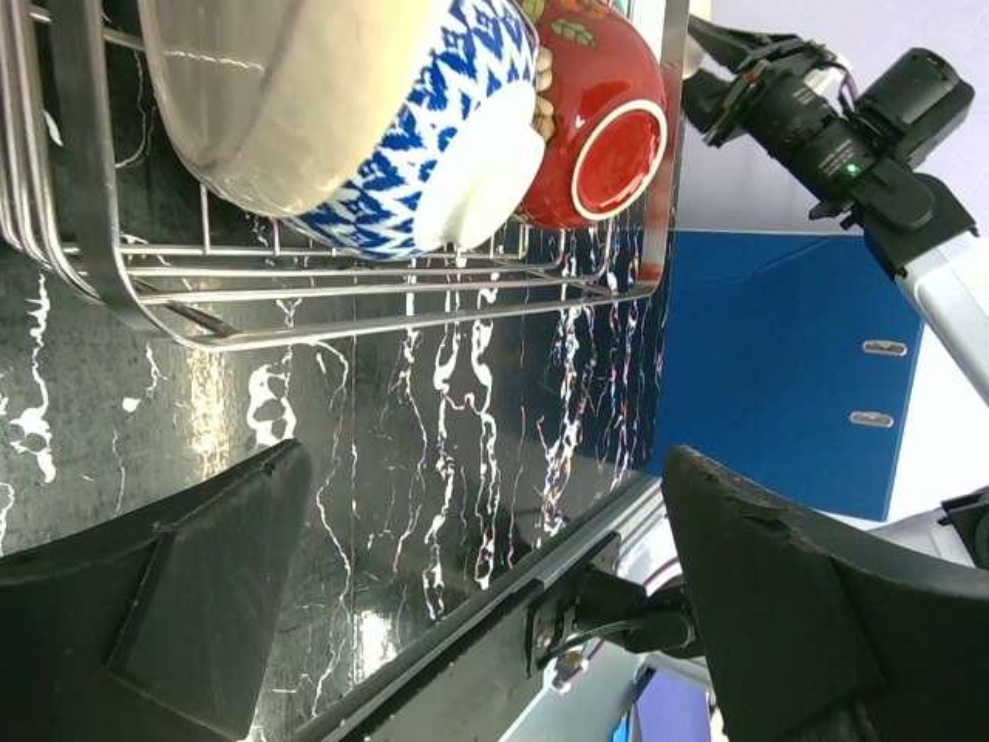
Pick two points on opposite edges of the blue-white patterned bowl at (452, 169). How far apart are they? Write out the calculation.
Actual size ≈ 9.6 cm
Edges: (368, 257), (536, 37)
Size in pixels = √((536 - 368)² + (257 - 37)²) = 277 px
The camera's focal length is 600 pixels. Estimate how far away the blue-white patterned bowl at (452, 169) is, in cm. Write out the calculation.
Distance from the camera = focal length · actual size / size in pixels = 600 · 9.6 / 277 = 20.8 cm
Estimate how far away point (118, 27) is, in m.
0.200
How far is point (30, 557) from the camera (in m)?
0.076
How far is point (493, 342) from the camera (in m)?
0.424
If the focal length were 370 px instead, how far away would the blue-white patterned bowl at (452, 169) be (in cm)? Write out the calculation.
Distance from the camera = focal length · actual size / size in pixels = 370 · 9.6 / 277 = 12.8 cm
